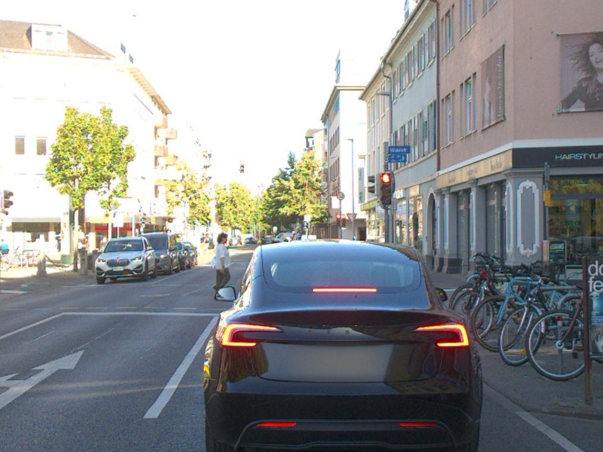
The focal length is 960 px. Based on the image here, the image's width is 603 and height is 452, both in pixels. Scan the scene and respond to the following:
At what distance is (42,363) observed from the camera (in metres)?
11.5

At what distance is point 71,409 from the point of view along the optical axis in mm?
8523

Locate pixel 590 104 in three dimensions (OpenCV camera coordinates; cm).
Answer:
(806, -324, 2672)

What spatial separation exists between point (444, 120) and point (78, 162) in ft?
54.9

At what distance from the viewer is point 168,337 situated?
14.5m

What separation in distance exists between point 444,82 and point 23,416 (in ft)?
106

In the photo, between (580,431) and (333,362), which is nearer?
(333,362)

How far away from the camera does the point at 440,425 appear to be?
5698 mm

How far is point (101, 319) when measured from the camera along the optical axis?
17.7 m

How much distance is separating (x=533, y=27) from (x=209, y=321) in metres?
15.0

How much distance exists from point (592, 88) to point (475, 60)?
6458mm

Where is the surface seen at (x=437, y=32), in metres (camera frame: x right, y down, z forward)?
(5.70, -7.74, 40.14)

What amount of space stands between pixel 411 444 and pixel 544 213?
22.5m

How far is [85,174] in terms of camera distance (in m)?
53.2

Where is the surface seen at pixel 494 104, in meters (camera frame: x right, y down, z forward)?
(5.99, -3.59, 29.65)

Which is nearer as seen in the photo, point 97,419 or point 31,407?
point 97,419

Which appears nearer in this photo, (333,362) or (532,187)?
(333,362)

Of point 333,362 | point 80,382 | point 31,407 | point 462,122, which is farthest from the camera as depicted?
point 462,122

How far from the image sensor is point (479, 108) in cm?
3219

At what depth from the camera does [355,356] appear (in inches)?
226

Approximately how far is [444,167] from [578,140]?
482 inches

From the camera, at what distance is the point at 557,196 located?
27.3 m

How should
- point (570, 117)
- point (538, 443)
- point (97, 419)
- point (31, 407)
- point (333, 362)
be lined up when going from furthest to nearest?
point (570, 117) → point (31, 407) → point (97, 419) → point (538, 443) → point (333, 362)
